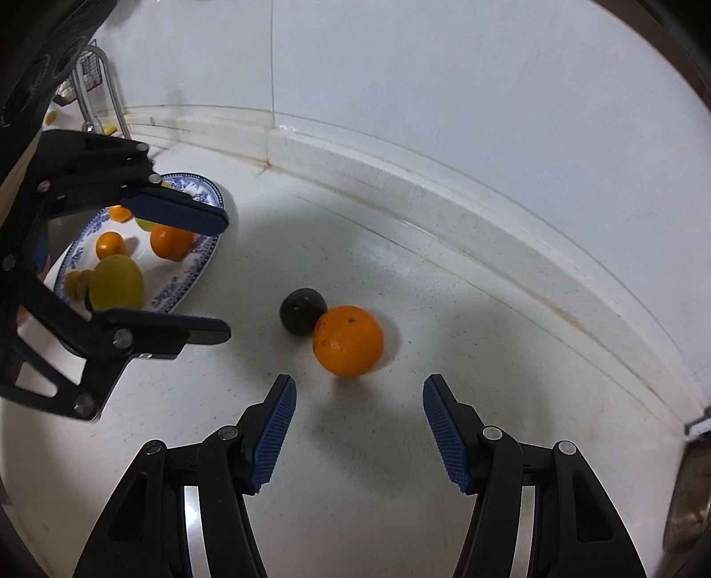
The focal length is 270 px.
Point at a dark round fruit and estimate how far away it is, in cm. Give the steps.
Location: (300, 311)
Endpoints: (287, 330), (315, 290)
Apparent size = √((315 − 287)² + (330 − 290)²) = 49 px
Real size ≈ 3.0 cm
Depth = focal length × real size / apparent size = 270 × 3.0 / 49 = 16.5 cm
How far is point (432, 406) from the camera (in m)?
0.10
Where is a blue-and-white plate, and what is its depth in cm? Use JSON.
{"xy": [169, 282], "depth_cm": 17.5}
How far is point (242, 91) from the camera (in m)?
0.21
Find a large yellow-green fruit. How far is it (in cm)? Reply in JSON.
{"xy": [127, 294], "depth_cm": 14.1}
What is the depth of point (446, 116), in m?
0.16
